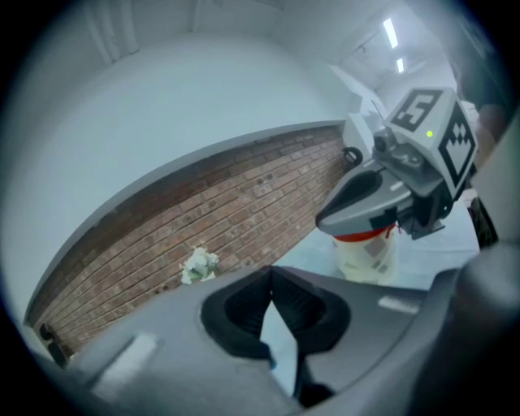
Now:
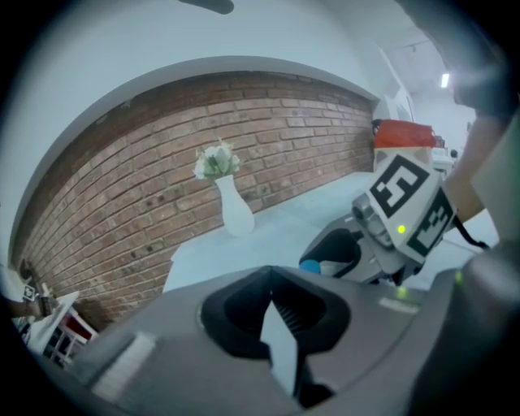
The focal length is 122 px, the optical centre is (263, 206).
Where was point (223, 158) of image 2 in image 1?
[200, 267]
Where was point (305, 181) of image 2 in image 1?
[285, 241]
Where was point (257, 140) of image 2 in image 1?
[231, 223]
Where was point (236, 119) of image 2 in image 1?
[207, 210]
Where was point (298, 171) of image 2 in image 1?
[275, 235]
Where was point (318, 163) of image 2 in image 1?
[294, 220]
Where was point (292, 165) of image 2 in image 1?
[269, 232]
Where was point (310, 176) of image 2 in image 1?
[289, 235]
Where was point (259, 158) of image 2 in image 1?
[236, 237]
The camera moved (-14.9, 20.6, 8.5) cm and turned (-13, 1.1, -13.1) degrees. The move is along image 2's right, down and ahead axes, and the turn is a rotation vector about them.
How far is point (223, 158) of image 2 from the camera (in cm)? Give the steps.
Match in image 1: (200, 267)
Lens distortion: too large to triangulate
Depth ≈ 32.0 cm
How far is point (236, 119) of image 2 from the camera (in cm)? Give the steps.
Match in image 1: (207, 210)
Lens distortion: too large to triangulate
Depth ≈ 45.7 cm
